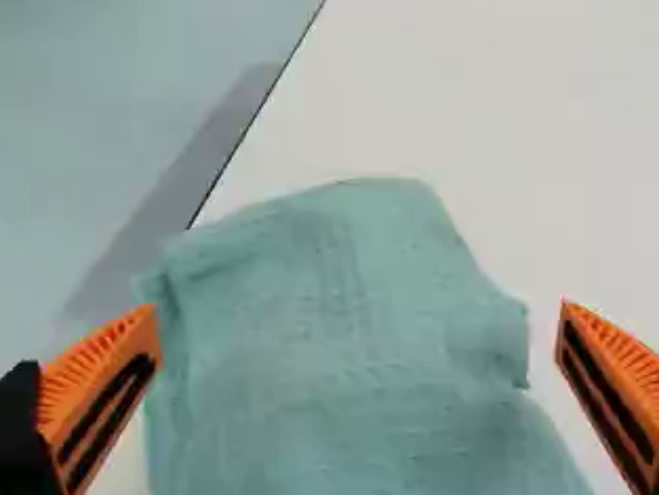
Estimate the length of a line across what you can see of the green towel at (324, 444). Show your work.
Real size ≈ 14.4 cm
Opposite edges: (151, 454), (554, 432)
Apparent size = √((554 - 151)² + (454 - 432)²) = 404 px
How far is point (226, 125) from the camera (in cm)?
140.6
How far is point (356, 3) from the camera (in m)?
0.381
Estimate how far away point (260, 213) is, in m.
0.239
